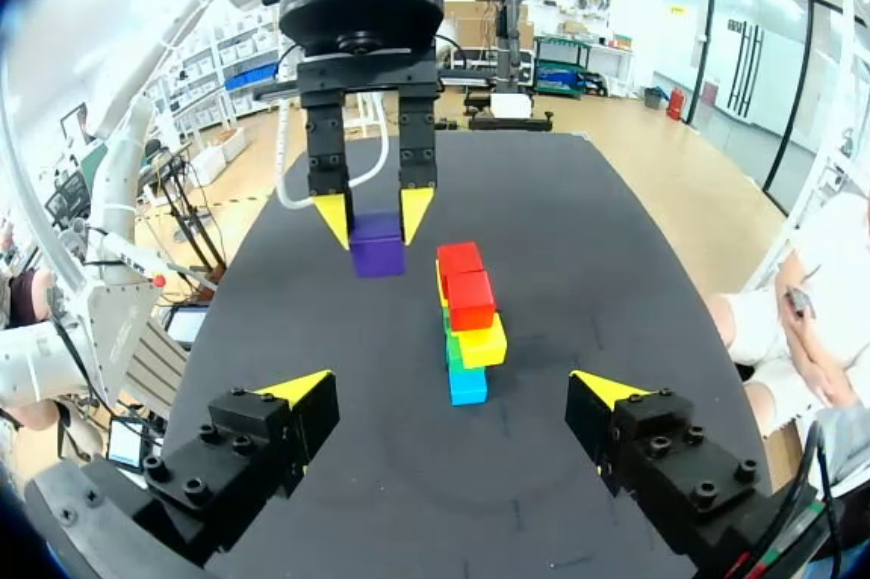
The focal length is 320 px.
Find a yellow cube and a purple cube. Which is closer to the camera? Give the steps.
Yellow cube: pixel (481, 346), depth ≈ 22.1 cm
Purple cube: pixel (374, 238), depth ≈ 17.9 cm
Depths: 17.9 < 22.1
Answer: purple cube
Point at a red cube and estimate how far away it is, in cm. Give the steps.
Position in the image: (472, 298)
Edges: (472, 272), (472, 328)
Span in pixels = 328 - 272 = 56 px
Actual span ≈ 3.9 cm
Depth = focal length × actual span / span in pixels = 320 × 3.9 / 56 = 22.3 cm
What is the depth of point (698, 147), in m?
2.728
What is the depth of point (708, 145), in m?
2.824
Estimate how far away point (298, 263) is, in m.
0.401
